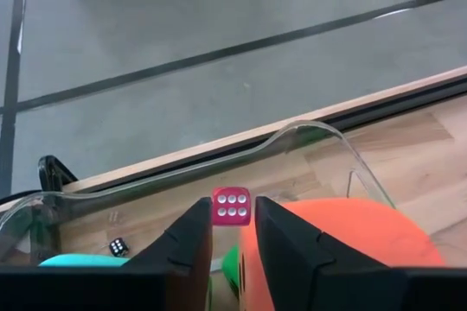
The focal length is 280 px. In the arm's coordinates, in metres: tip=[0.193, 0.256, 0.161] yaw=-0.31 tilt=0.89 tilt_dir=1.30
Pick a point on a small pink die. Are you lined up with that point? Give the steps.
Small pink die: pixel (231, 206)
Where the gripper would land, going straight down: (235, 206)
Error right in the picture ≈ -0.002 m
Error up in the picture ≈ -0.002 m
Picture right, in the arm's axes = (cos(yaw), sin(yaw)) = (cos(-0.31), sin(-0.31)) = (0.952, -0.305)
Picture up, in the arm's axes = (-sin(yaw), cos(yaw)) = (0.305, 0.952)
Move = error right × picture right + error up × picture up = -0.002 × (0.952, -0.305) + (-0.002) × (0.305, 0.952) = (-0.003, -0.001) m
Goal = tip + move = (0.193, 0.256) + (-0.003, -0.001) = (0.190, 0.255) m
Length of the move = √((-0.003)² + (-0.001)²) = 0.003 m
Lined up (within 0.02 m)? 0.003 < 0.02, so yes
